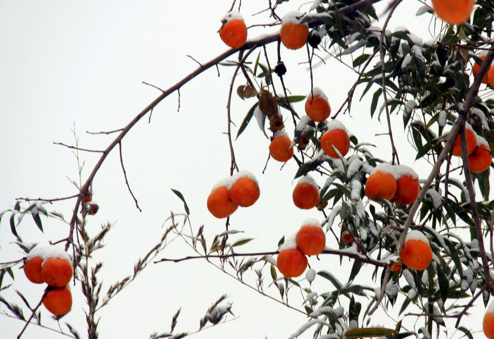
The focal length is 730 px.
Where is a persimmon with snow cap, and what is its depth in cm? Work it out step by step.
Pixel: (221, 199)
Edge pixels: (220, 218), (223, 179)
Apparent size = √((223 − 220)² + (218 − 179)²) = 39 px
True size ≈ 7.6 cm
Distance = focal length × true size ÷ apparent size = 730 × 7.6 ÷ 39 = 142.3 cm
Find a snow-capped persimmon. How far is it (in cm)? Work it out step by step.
Pixel: (416, 251)
Edge pixels: (414, 230), (418, 270)
Apparent size = √((418 − 414)² + (270 − 230)²) = 40 px
True size ≈ 7.0 cm
Distance = focal length × true size ÷ apparent size = 730 × 7.0 ÷ 40 = 127.8 cm
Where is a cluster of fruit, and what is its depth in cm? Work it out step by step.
Pixel: (51, 275)
Edge pixels: (39, 245), (65, 313)
Apparent size = √((65 − 39)² + (313 − 245)²) = 73 px
True size ≈ 13.6 cm
Distance = focal length × true size ÷ apparent size = 730 × 13.6 ÷ 73 = 136.0 cm
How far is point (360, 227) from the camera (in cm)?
139.3
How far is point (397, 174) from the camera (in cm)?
132.0
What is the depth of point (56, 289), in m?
1.356
